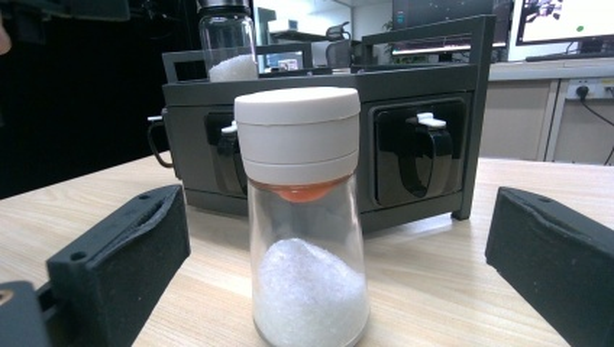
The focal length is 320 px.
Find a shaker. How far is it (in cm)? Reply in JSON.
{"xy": [304, 217], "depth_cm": 14.0}
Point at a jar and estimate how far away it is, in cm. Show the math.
Location: (228, 46)
Endpoints: (201, 42), (252, 37)
Apparent size = sqrt((252 - 201)^2 + (42 - 37)^2) = 51 px
Physical size: about 5.5 cm
Distance = focal length * physical size / apparent size = 320 * 5.5 / 51 = 34.5 cm
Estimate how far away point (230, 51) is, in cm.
33.2
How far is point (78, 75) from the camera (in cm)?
121.6
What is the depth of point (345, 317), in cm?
15.8
